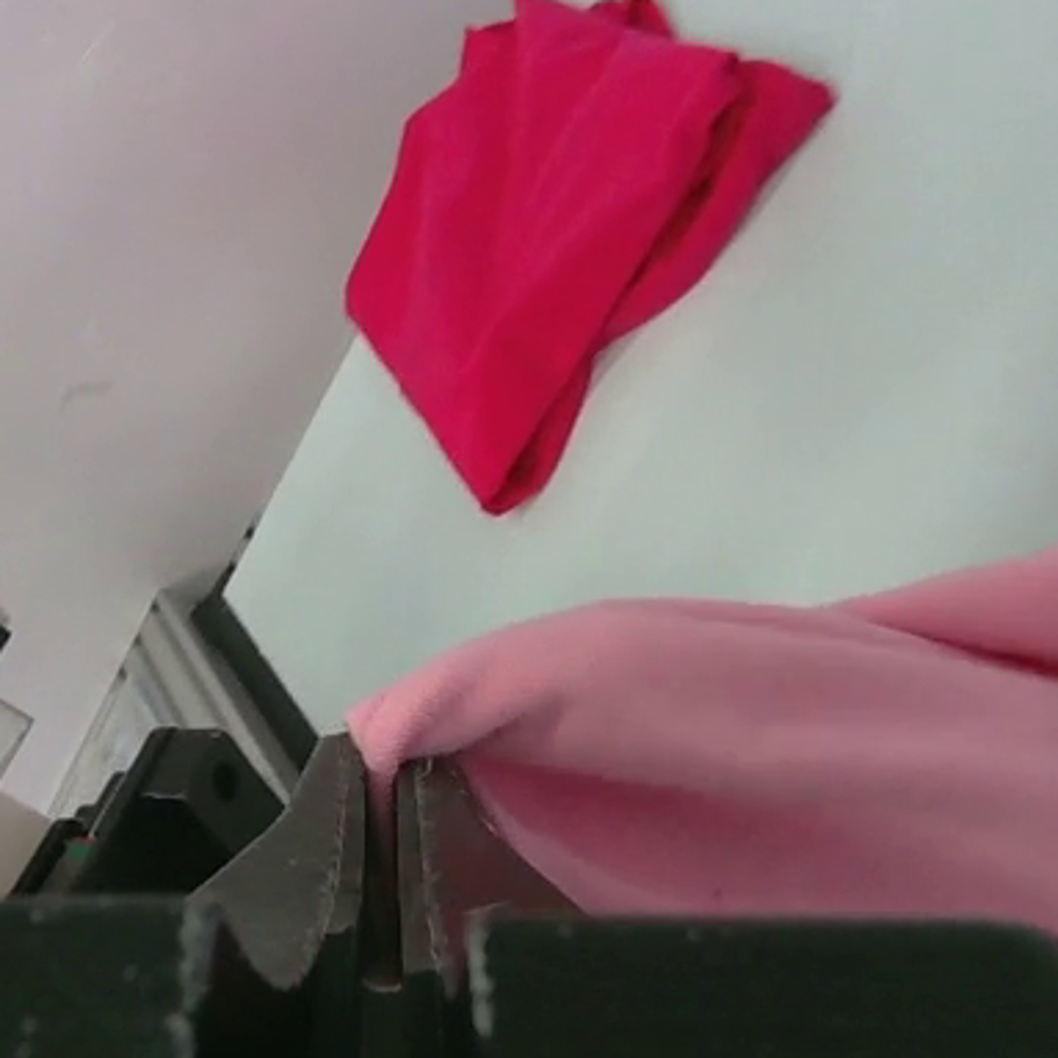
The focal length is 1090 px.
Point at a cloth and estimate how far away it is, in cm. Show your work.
Location: (575, 180)
Edge pixels: (407, 395), (673, 38)
Apparent size = sqrt((673 - 407)^2 + (395 - 38)^2) = 445 px
True size: about 21.2 cm
Distance from the camera = focal length * true size / apparent size = 1090 * 21.2 / 445 = 51.9 cm
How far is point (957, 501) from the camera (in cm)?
35.9
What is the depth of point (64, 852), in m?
0.220
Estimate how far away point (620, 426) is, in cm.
48.6
